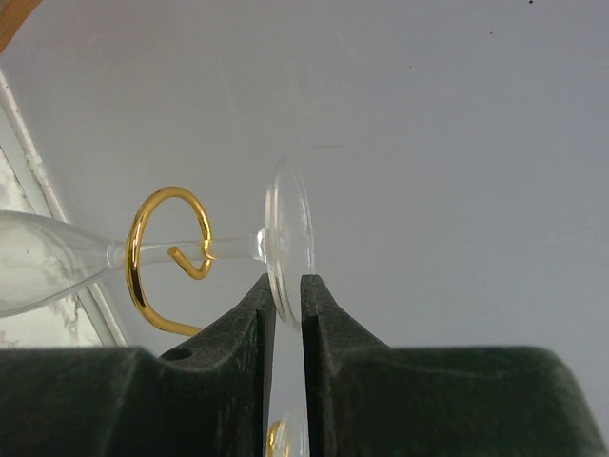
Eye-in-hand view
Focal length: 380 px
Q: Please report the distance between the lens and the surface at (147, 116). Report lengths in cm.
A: The surface at (147, 116) sits about 37.9 cm away.
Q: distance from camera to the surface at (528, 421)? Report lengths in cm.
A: 3.0 cm or so.
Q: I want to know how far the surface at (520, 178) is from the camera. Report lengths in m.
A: Depth: 0.336 m.
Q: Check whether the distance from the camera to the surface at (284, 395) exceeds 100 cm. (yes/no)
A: No.
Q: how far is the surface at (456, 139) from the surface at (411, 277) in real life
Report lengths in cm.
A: That's roughly 15.1 cm.
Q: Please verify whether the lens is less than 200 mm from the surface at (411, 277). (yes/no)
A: No.
